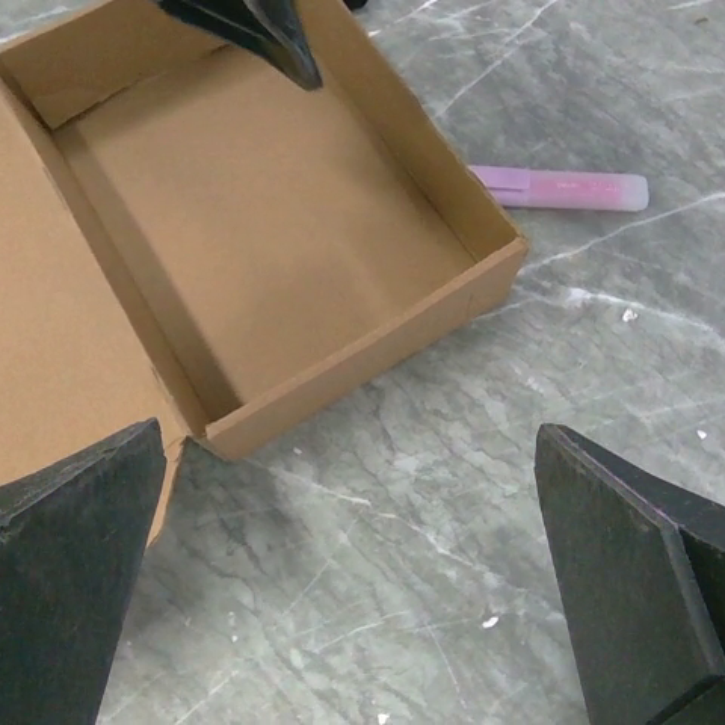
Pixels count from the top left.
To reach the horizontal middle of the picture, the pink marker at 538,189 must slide left.
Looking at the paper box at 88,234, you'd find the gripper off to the right in this shot.
